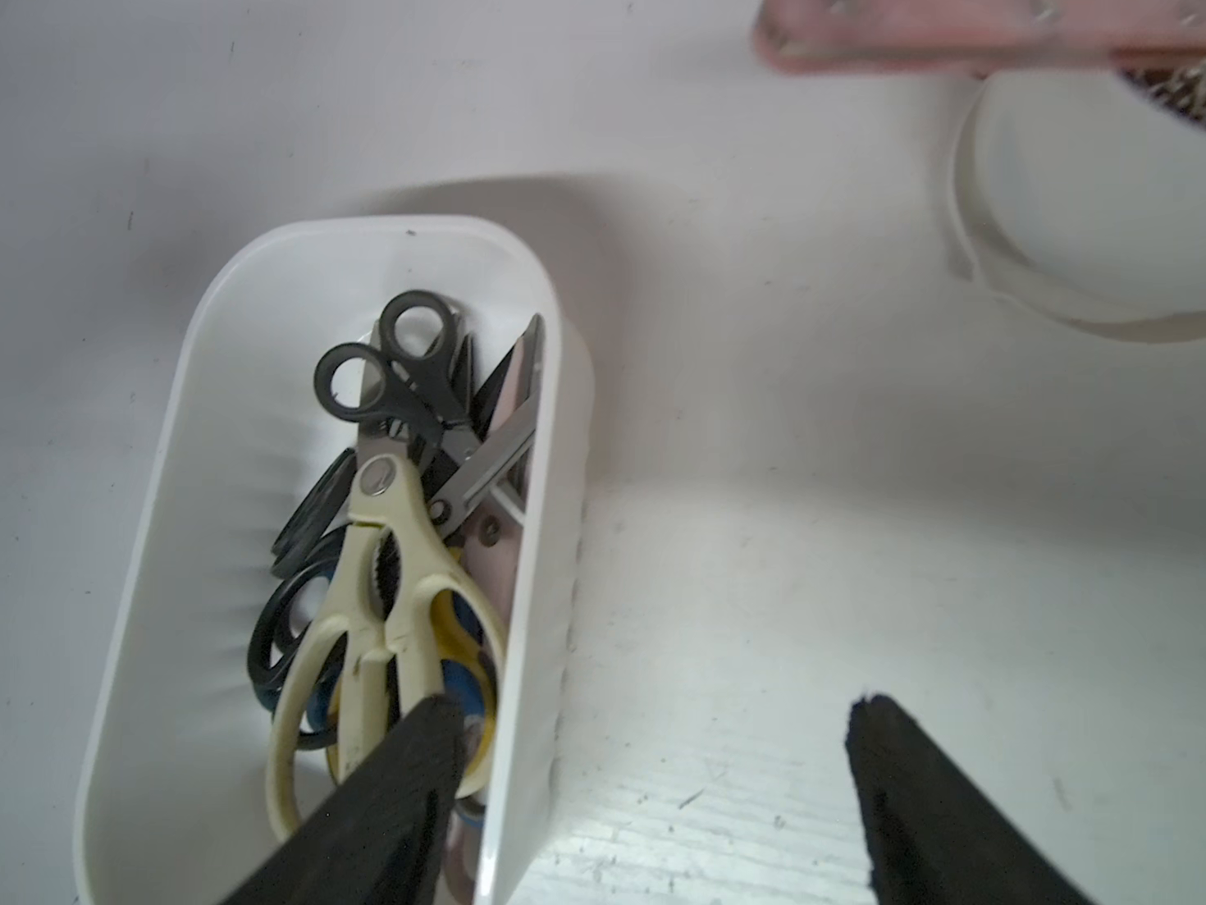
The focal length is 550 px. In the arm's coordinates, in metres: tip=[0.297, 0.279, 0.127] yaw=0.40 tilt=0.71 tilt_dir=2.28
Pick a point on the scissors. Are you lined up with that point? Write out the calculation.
Scissors: at (379, 594)
Going straight down, the gripper lands at: (727, 624)
Offset right in the image ≈ -0.129 m
Offset up in the image ≈ 0.008 m
Image right, in the arm's axes = (cos(yaw), sin(yaw)) = (cos(0.40), sin(0.40)) = (0.921, 0.389)
Image up, in the arm's axes = (-sin(yaw), cos(yaw)) = (-0.389, 0.921)
Move = offset right * image right + offset up * image up = -0.129 * (0.921, 0.389) + 0.008 * (-0.389, 0.921) = (-0.122, -0.043) m
Goal = tip + move = (0.297, 0.279) + (-0.122, -0.043) = (0.175, 0.236) m
Length of the move = sqrt((-0.122)^2 + (-0.043)^2) = 0.129 m
Lined up (within 0.02 m)? 0.129 >= 0.02, so no
